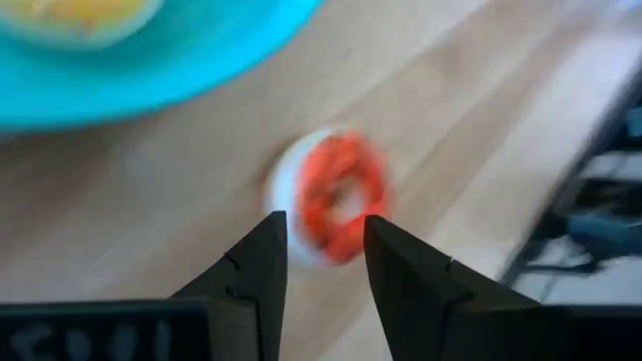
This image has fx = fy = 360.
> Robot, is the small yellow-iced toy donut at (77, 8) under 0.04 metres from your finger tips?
No.
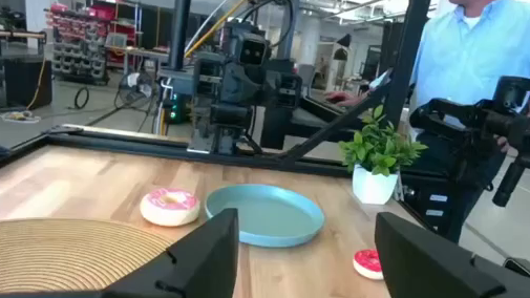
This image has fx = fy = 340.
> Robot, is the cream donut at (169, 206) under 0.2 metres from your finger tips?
No.
